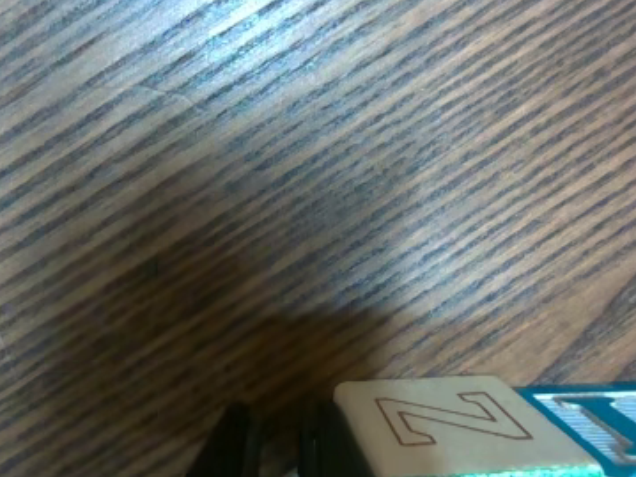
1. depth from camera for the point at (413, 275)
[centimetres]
10.0 cm
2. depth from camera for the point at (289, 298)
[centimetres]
9.7 cm
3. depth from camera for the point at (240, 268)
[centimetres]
9.5 cm
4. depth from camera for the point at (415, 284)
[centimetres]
10.0 cm
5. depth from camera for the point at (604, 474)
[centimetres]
7.6 cm
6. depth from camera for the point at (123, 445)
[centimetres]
9.6 cm
